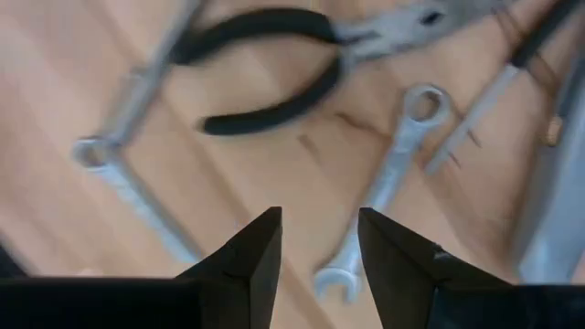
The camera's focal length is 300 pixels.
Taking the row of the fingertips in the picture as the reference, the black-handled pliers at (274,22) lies above it.
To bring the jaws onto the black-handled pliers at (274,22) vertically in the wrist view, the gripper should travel 0.070 m up.
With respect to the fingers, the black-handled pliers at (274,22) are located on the left.
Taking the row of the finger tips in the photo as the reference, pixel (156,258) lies below it.
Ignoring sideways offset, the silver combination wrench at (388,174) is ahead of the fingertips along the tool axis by 0.046 m.
